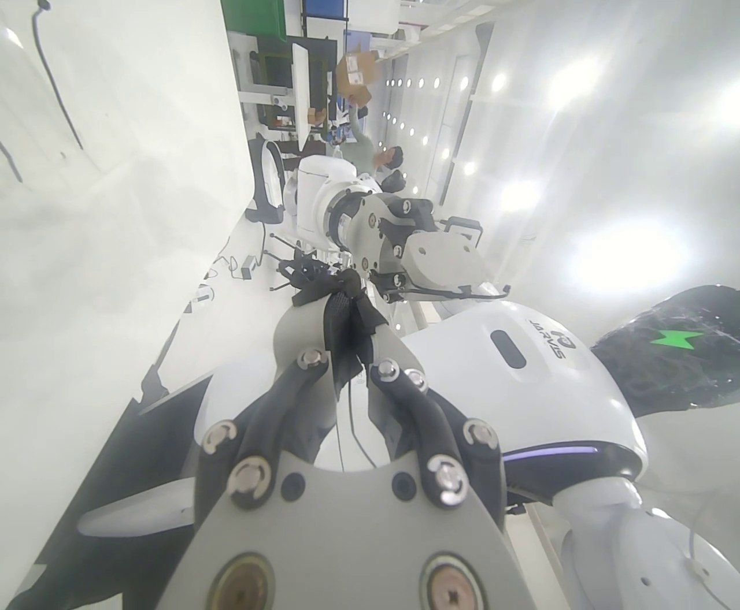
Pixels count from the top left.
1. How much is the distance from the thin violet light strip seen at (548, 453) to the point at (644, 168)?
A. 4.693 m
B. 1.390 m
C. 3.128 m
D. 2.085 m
A
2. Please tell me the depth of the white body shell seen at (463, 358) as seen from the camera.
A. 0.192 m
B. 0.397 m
B
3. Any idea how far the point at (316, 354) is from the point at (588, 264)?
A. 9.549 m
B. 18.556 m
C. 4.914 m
C
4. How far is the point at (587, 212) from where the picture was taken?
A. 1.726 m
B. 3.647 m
B
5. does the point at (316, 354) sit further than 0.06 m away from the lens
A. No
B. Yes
B
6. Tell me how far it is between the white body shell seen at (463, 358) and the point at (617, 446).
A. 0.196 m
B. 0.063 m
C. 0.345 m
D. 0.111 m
A
